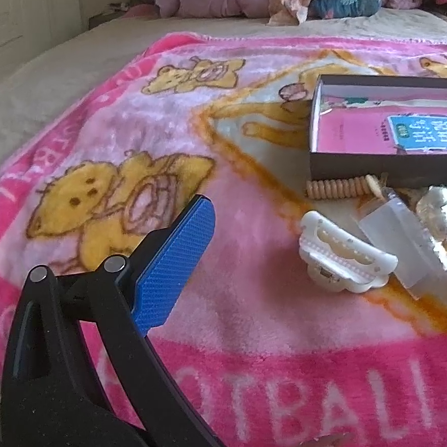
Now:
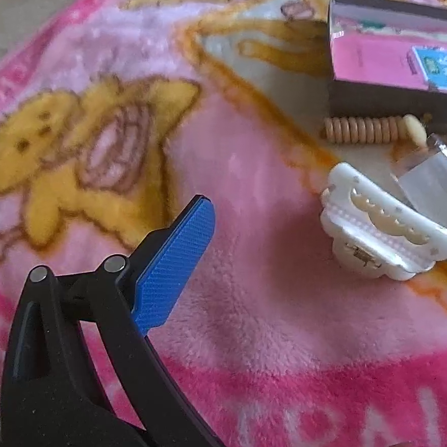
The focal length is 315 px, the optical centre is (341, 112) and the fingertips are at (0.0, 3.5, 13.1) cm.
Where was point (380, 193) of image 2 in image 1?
[337, 229]
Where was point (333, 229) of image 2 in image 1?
[305, 256]
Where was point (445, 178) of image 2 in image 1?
[393, 219]
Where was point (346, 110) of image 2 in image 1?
[324, 175]
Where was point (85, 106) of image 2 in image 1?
[124, 175]
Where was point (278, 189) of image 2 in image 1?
[271, 233]
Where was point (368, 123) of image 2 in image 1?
[339, 183]
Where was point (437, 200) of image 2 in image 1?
[387, 235]
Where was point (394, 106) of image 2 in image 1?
[364, 169]
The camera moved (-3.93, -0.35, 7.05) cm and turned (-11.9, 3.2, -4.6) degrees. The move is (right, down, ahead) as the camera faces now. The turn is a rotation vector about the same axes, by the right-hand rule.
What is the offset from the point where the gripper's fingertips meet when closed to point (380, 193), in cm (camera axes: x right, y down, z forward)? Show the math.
Same point in image 1: (337, 229)
Lens distortion: small
Without the rotation = (337, 229) rotated by (11.9, -3.2, 4.6) degrees = (314, 158)
Disparity in x = 314 - 380 = -66 px
Pixels from centre = 314 - 341 = -27 px
Depth = (focal length · move right - pixels from centre · move ahead) / disparity = (315 · (-3.93) - (-27) · 7.05) / (-66) = (-1237.95 - (-190.35)) / (-66) = -1047.6 / (-66) = 15.9 cm
Right of the camera ≈ 2.1 cm
Down from the camera ≈ 4.2 cm
From the fingertips = (right, down, depth) - fingertips = (2.1, 4.2, 15.9) - (0.0, 3.5, 13.1) = (2.1, 0.7, 2.8) cm
Between the fingers? no
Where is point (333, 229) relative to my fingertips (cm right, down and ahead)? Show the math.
Same point in image 1: (305, 256)
Lens distortion: too large to triangulate
Estimated depth ≈ 14.4 cm
Right of the camera ≈ -0.4 cm
Down from the camera ≈ 5.6 cm
From the fingertips = (right, down, depth) - fingertips = (-0.4, 5.6, 14.4) - (0.0, 3.5, 13.1) = (-0.4, 2.1, 1.3) cm
Between the fingers? no
